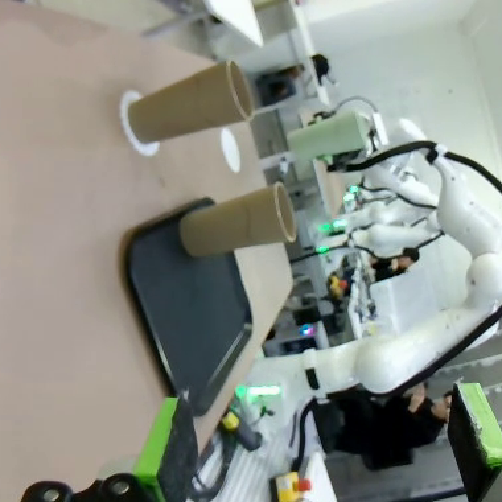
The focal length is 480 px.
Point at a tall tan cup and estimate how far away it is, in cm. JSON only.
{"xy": [214, 98], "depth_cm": 59.0}
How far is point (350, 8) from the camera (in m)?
3.648
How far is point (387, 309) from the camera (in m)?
2.715
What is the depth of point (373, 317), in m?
2.864
